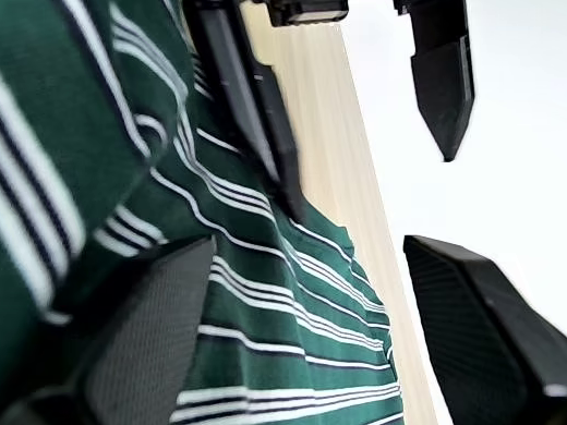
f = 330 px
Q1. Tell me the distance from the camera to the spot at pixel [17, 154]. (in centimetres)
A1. 6.6 cm

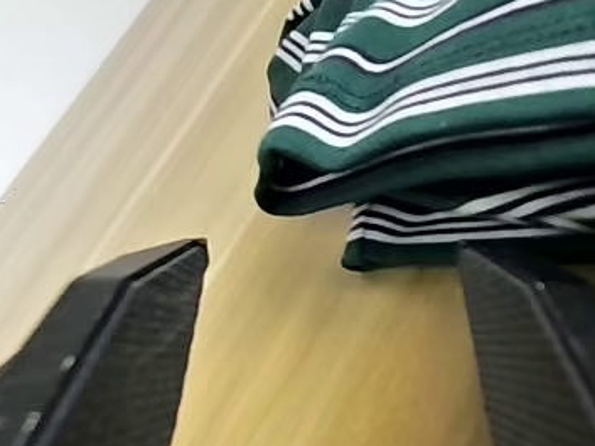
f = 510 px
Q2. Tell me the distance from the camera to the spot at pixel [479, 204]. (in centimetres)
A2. 10.0 cm

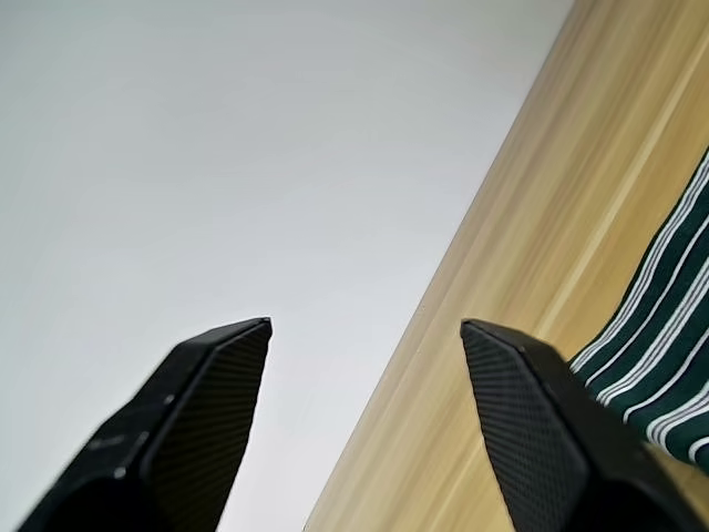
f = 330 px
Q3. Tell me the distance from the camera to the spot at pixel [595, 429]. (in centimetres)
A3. 5.4 cm

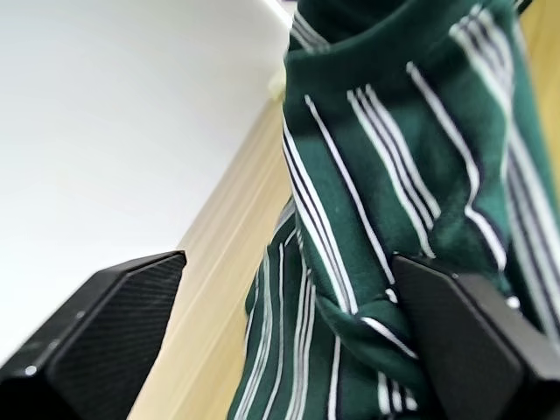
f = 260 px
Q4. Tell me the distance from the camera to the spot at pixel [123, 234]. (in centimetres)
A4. 57.1 cm

